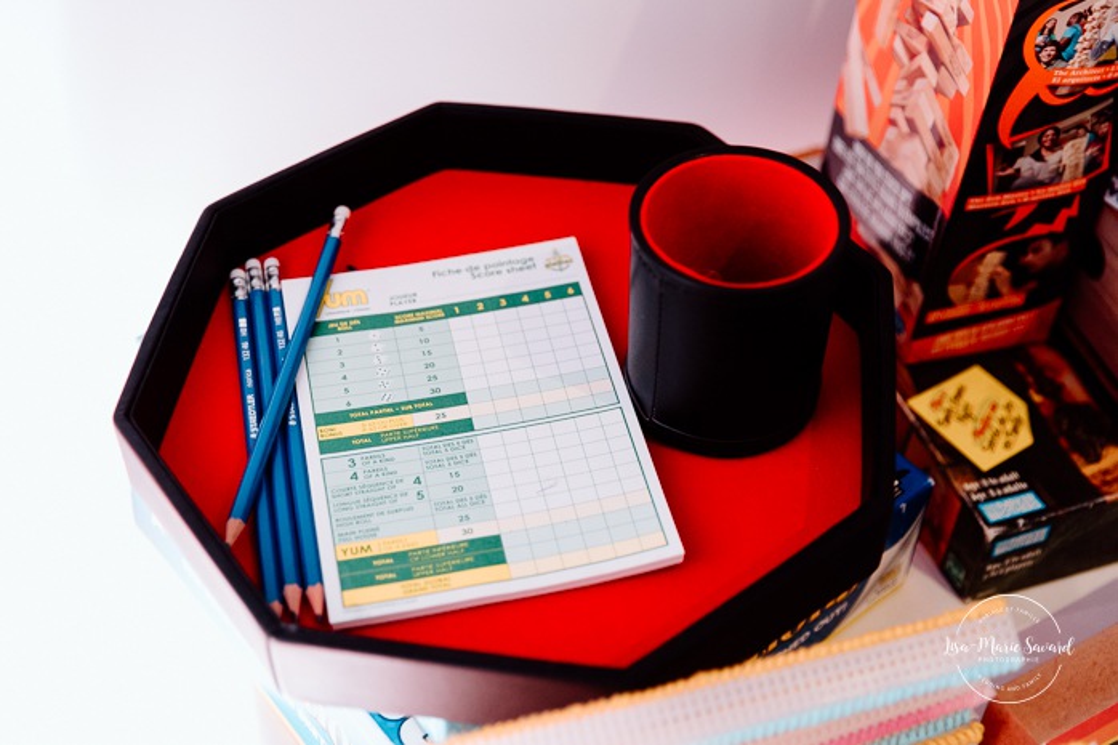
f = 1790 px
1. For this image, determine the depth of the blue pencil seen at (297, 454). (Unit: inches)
About 28.5 in.
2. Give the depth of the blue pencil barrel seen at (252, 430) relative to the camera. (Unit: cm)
About 73.3 cm.
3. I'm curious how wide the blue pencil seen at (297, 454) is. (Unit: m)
About 0.006 m.
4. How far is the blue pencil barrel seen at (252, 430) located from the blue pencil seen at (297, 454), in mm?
About 23 mm.
